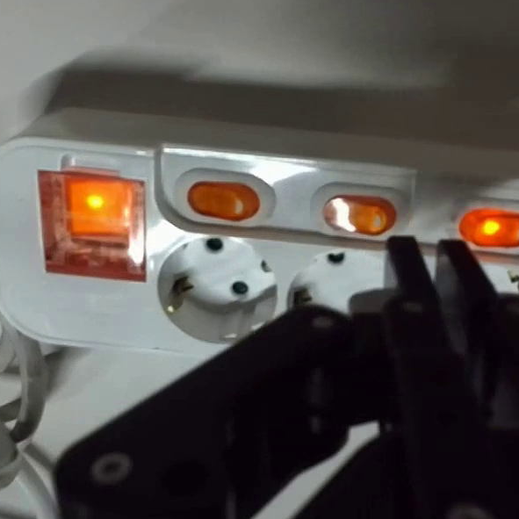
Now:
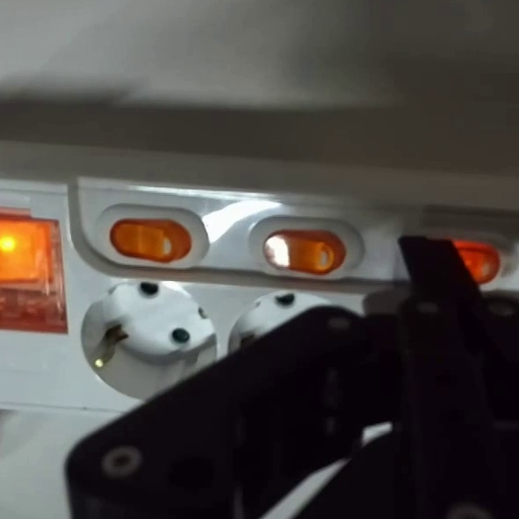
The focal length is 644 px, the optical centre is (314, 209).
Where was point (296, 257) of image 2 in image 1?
[353, 219]
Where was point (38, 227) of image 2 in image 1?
[125, 186]
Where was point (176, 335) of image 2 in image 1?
[236, 287]
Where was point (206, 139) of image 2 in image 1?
[268, 112]
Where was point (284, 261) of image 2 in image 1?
[341, 222]
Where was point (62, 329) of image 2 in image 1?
[141, 278]
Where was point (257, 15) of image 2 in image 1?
[320, 0]
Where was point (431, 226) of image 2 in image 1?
[474, 196]
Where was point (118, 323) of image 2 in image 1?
[185, 275]
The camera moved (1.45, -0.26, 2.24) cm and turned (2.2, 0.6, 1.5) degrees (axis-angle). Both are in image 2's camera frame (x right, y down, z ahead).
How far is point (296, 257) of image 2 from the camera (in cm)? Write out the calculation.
Same point in image 1: (353, 219)
Lens distortion: small
Without the rotation = (353, 219) rotated by (-2.2, -0.6, -1.5) degrees = (347, 243)
Parallax in x = 347 - 296 = 51 px
Pixels from centre = 347 - 314 = 33 px
Depth = (focal length * move right - pixels from centre * move ahead) / parallax = (644 * 1.45 - 33 * 2.24) / 51 = (933.8 - 73.92) / 51 = 859.88 / 51 = 16.9 cm
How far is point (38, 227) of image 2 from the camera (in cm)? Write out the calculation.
Same point in image 1: (125, 186)
Lens distortion: small
Without the rotation = (125, 186) rotated by (-2.2, -0.6, -1.5) degrees = (118, 216)
Parallax in x = 118 - 38 = 80 px
Pixels from centre = 118 - 314 = -196 px
Depth = (focal length * move right - pixels from centre * move ahead) / parallax = (644 * 1.45 - (-196) * 2.24) / 80 = (933.8 - (-439.04)) / 80 = 1372.84 / 80 = 17.2 cm
